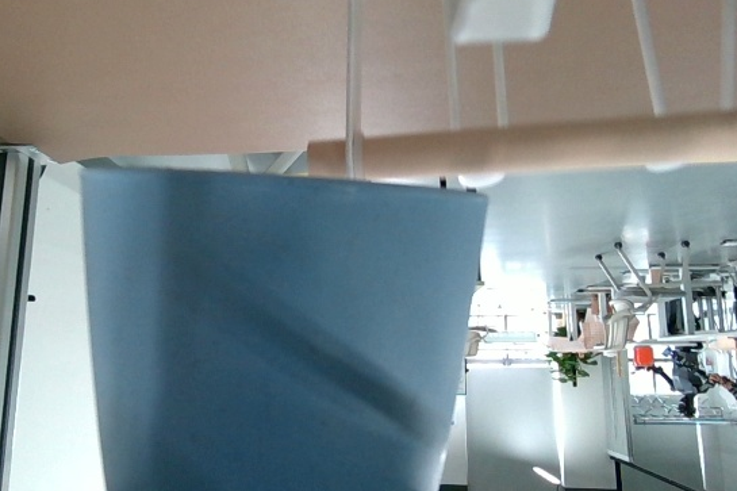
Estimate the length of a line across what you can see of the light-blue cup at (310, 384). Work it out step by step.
Real span ≈ 6.0 cm
Edge pixels: (95, 384), (456, 384)
Span in the image = 456 - 95 = 361 px
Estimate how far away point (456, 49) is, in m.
0.373
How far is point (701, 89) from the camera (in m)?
0.433
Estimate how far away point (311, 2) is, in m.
0.332
